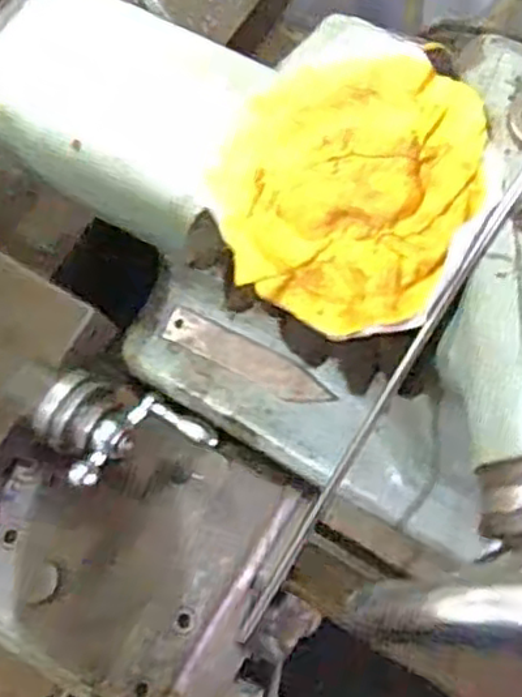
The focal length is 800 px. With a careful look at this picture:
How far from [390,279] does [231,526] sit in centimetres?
30.2

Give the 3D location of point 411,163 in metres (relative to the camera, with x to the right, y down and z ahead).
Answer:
(0.077, -0.094, 0.395)

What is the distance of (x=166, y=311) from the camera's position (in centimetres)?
62.4

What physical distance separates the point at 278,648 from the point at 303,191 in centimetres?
44.6

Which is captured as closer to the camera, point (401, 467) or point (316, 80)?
point (316, 80)

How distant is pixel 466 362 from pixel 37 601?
398 millimetres

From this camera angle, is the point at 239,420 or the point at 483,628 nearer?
the point at 483,628

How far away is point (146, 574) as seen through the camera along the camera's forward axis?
624mm

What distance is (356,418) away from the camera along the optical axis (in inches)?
22.57

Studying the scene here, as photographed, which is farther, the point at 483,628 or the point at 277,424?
the point at 277,424

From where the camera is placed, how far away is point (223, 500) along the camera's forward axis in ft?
2.055

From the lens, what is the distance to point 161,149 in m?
0.450

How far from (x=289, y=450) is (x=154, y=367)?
120 millimetres

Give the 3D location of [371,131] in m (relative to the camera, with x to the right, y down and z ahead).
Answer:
(0.058, -0.115, 0.409)

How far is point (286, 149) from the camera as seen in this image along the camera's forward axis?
1.378 ft

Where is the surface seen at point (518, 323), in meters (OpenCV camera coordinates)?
(0.116, -0.012, 0.348)

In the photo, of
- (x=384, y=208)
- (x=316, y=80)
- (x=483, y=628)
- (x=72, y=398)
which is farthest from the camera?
(x=72, y=398)

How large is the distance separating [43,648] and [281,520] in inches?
7.56

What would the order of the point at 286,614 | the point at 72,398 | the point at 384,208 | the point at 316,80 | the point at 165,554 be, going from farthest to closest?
the point at 286,614
the point at 165,554
the point at 72,398
the point at 316,80
the point at 384,208

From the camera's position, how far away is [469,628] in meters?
0.310

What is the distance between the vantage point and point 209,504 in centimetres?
62.8

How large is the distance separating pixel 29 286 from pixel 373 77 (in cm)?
28.1

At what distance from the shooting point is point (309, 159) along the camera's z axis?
0.412 metres
